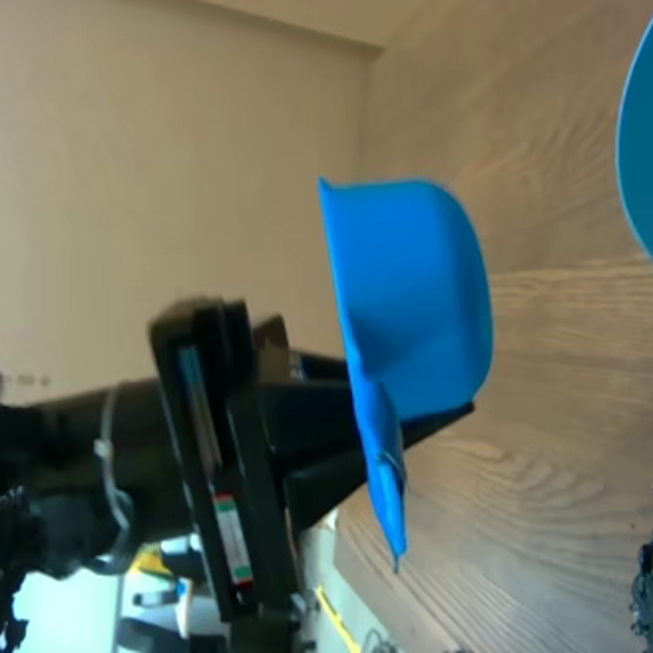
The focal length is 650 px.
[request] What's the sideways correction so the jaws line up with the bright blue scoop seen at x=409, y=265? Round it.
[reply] 2 centimetres to the right
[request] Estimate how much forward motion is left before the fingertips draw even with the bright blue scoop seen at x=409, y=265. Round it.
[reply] 10 centimetres
